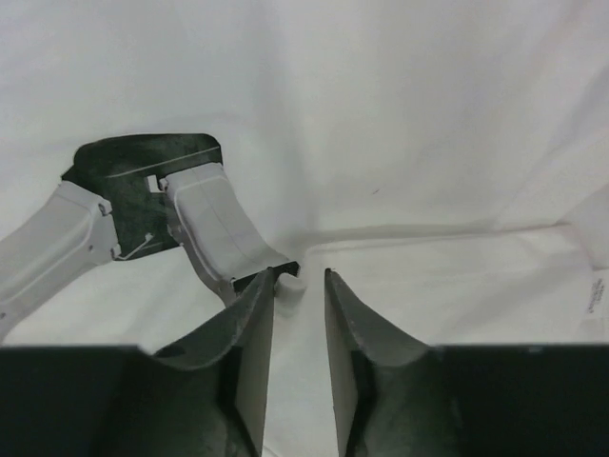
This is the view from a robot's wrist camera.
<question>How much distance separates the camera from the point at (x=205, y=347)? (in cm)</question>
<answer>8</answer>
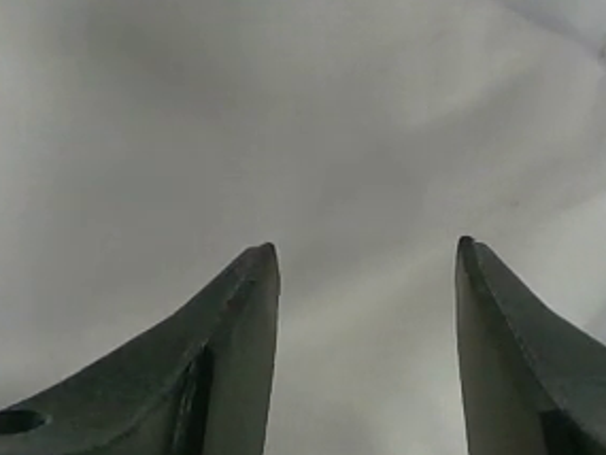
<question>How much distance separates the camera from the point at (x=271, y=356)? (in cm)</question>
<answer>14</answer>
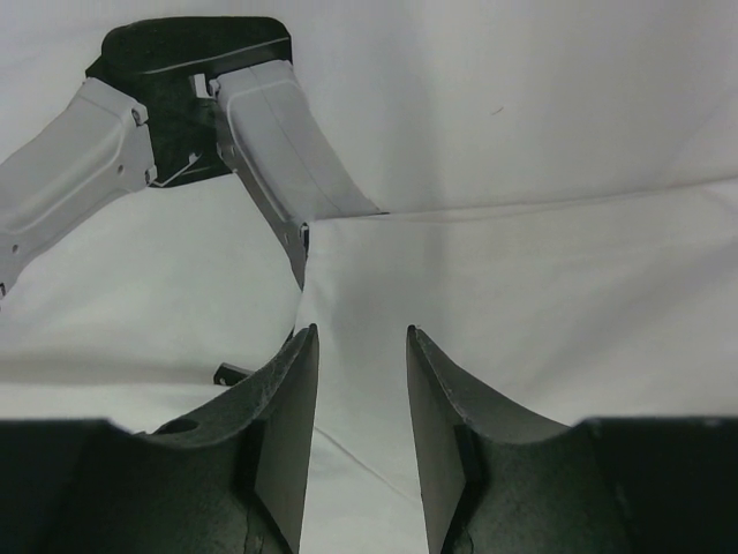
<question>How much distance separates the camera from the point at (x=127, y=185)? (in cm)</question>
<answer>18</answer>
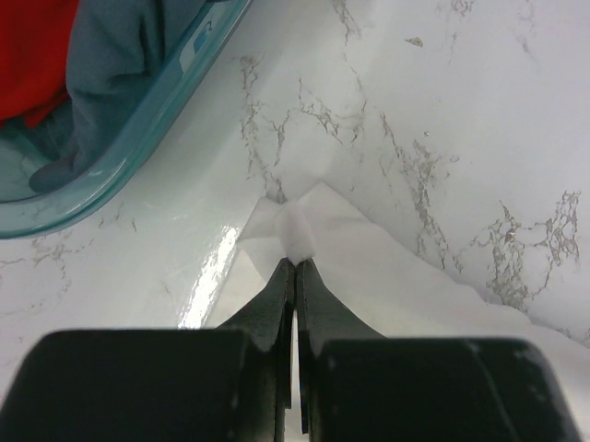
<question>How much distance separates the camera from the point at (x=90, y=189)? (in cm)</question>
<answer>15</answer>
